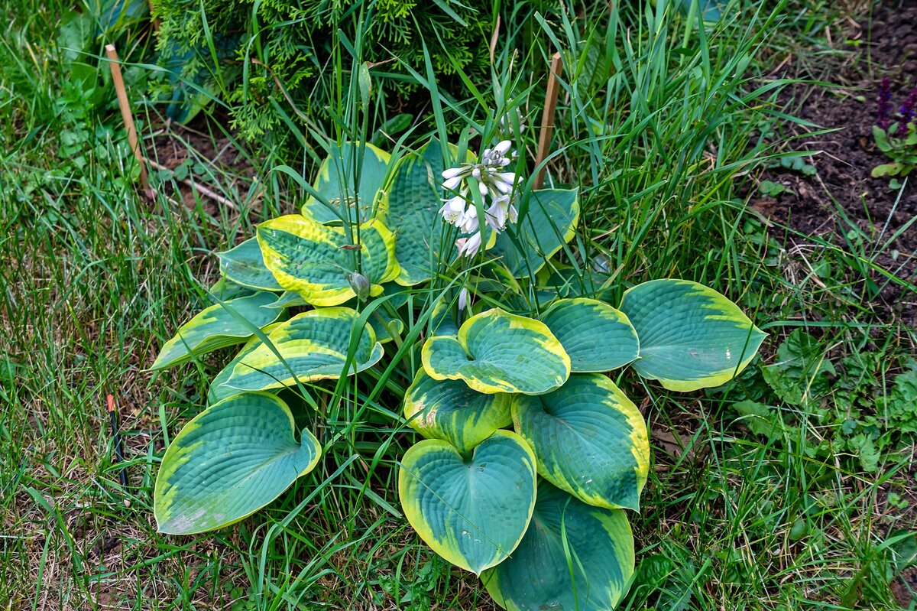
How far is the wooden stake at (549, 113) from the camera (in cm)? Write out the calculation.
Edge pixels: (558, 52), (537, 189)
Physical size ≈ 40.6 cm
Size in pixels = √((558 - 537)² + (189 - 52)²) = 139 px
Focal length ≈ 750 px
Distance = focal length × physical size / size in pixels = 750 × 40.6 / 139 = 219.1 cm
